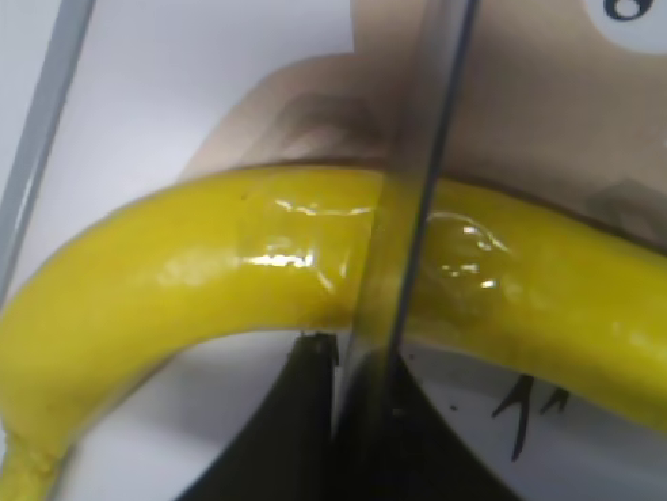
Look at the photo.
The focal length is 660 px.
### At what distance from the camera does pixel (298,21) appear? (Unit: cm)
Close to 16.1 centimetres.

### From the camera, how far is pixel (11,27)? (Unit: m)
Maybe 0.169 metres.

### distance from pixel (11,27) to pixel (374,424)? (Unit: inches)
The distance is about 5.6 inches.

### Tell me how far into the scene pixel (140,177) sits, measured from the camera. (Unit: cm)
Pixel (140,177) sits about 16.6 centimetres away.

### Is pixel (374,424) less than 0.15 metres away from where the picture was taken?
yes

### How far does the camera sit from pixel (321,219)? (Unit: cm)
Close to 13.1 centimetres.

